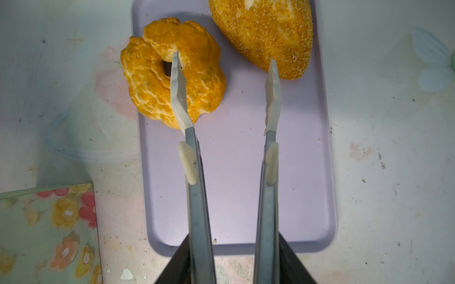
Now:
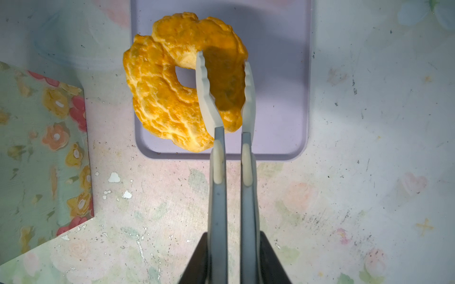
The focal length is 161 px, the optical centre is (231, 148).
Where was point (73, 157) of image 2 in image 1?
[83, 265]
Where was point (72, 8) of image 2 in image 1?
[82, 105]
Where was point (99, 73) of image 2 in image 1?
[108, 165]
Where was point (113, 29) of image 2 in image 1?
[120, 121]
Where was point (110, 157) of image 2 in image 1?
[121, 253]
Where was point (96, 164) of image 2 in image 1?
[107, 261]
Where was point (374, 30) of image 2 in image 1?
[394, 100]
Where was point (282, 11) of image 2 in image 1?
[292, 89]
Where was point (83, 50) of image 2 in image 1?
[92, 144]
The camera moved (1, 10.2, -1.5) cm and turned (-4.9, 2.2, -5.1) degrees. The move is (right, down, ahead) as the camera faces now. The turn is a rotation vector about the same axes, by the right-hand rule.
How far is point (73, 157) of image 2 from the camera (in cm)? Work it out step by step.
Same point in image 1: (83, 265)
Lens distortion: small, but non-square pixels can throw off triangulation
Estimated depth ≈ 24.6 cm
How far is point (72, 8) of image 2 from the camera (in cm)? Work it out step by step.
Same point in image 1: (82, 105)
Lens distortion: small, but non-square pixels can throw off triangulation
Estimated depth ≈ 26.0 cm
